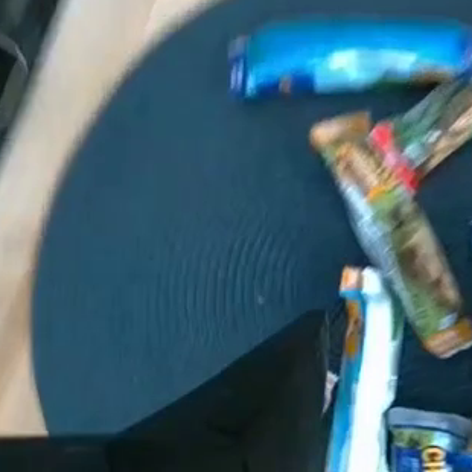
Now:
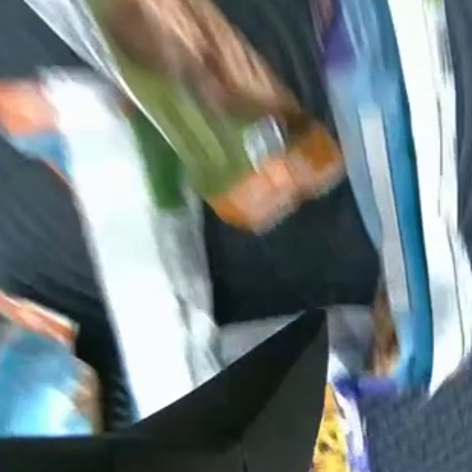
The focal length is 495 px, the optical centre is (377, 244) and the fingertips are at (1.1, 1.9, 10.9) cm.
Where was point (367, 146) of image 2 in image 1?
out of view
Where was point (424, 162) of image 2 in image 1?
out of view
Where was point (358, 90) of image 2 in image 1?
out of view
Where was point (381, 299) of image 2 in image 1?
out of view
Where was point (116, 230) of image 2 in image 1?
[375, 344]
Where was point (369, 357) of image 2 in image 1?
[465, 443]
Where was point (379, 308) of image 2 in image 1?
out of view
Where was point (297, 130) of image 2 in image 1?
[459, 319]
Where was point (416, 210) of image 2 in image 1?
out of view
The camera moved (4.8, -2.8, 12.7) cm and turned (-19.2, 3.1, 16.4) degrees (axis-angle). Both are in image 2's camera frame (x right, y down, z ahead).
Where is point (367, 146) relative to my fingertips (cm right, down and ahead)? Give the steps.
Same point in image 1: out of view, so can't triangulate
Estimated depth ≈ 11.0 cm
Right of the camera = (x - centre x) · depth / focal length = (367 - 377) · 11.0 / 495 = -0.2 cm
Down from the camera = (y - centre y) · depth / focal length = (146 - 244) · 11.0 / 495 = -2.2 cm
From the fingertips = (right, down, depth) - fingertips = (-0.2, -2.2, 11.0) - (1.1, 1.9, 10.9) = (-1.3, -4.1, 0.1) cm
Between the fingers? no
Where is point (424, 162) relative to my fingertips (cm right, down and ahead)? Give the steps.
Same point in image 1: out of view, so can't triangulate
Estimated depth ≈ 11.2 cm
Right of the camera = (x - centre x) · depth / focal length = (424 - 377) · 11.2 / 495 = 1.1 cm
Down from the camera = (y - centre y) · depth / focal length = (162 - 244) · 11.2 / 495 = -1.9 cm
From the fingertips = (right, down, depth) - fingertips = (1.1, -1.9, 11.2) - (1.1, 1.9, 10.9) = (0.0, -3.8, 0.3) cm
Between the fingers? no
